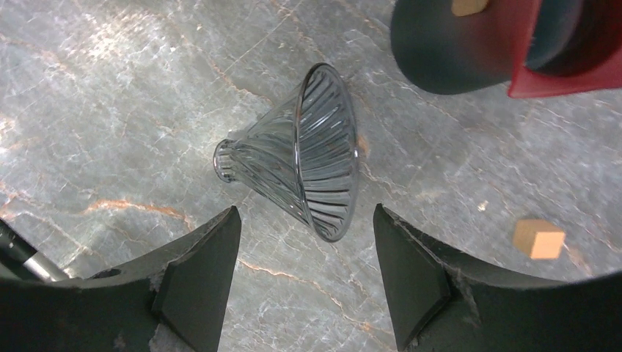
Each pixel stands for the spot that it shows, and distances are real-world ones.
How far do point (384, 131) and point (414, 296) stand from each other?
174 mm

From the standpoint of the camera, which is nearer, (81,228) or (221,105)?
(221,105)

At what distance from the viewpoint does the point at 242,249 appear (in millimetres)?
272

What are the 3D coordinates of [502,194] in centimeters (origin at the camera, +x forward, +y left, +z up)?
(27.3, -16.8, -1.5)

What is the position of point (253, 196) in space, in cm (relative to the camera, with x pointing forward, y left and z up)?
(25.8, 4.5, -1.6)

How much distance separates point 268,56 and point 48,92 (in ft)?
0.517

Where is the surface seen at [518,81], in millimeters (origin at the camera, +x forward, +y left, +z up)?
(119, -80, 36)

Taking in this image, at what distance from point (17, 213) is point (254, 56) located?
22.4cm

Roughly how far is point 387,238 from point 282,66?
6.16 inches

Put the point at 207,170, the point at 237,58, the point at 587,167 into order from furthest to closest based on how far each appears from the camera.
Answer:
the point at 587,167, the point at 207,170, the point at 237,58

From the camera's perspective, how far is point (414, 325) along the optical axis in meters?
0.092

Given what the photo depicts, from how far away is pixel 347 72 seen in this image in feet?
0.762

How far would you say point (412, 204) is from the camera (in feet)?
0.886

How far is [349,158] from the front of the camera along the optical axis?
23.3 cm

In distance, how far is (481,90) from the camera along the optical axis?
0.799 ft

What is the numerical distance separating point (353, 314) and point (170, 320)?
25.9 cm

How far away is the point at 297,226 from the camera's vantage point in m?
0.269

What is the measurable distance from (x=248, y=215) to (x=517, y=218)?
237 millimetres

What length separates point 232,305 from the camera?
0.947 feet

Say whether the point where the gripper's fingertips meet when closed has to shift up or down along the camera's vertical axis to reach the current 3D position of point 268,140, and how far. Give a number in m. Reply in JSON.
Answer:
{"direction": "up", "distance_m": 0.038}

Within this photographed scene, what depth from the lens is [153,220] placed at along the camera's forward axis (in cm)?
25.8

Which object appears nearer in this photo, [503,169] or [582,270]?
[503,169]

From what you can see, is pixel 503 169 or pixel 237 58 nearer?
pixel 237 58

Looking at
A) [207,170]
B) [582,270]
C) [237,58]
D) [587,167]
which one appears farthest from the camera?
[582,270]

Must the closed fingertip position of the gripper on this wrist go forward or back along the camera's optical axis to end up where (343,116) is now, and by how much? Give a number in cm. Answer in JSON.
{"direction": "forward", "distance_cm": 7.5}

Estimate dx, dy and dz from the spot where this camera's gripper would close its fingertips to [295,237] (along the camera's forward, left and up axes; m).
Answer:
(0.122, 0.011, -0.035)

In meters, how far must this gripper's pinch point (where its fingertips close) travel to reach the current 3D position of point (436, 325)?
0.082
